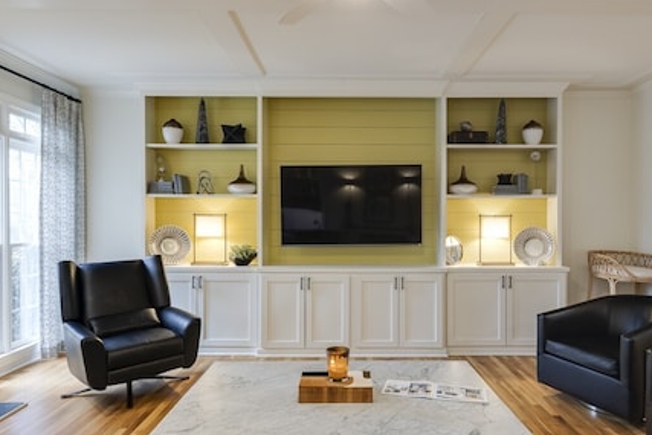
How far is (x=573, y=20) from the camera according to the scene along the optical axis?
3.24 m

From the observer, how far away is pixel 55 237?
465 centimetres

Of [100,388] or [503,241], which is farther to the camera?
[503,241]

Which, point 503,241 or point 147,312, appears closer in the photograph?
point 147,312

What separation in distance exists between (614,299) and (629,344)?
806 millimetres

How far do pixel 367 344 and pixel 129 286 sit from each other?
7.09ft

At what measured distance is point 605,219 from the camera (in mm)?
4925

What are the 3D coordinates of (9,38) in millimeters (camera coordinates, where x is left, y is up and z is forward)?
(2362, 1337, 3822)

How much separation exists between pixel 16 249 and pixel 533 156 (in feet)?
16.2

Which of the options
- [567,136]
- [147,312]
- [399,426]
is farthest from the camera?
[567,136]

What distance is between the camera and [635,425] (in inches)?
119

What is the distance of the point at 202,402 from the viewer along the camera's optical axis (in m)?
2.43

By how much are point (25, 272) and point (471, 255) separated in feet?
13.9

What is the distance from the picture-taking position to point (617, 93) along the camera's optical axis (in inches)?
193

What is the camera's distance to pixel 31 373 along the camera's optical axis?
4.27 metres

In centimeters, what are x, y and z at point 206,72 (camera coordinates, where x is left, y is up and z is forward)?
(110, 134, 463)

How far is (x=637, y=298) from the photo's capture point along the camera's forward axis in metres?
3.50

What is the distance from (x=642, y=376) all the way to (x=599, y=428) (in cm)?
43

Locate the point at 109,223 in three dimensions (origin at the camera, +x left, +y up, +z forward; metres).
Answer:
(2.22, -0.07, 5.16)

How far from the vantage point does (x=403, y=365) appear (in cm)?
297

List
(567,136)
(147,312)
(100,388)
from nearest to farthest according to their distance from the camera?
1. (100,388)
2. (147,312)
3. (567,136)

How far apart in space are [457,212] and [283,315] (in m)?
2.04

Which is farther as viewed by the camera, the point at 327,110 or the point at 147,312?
the point at 327,110
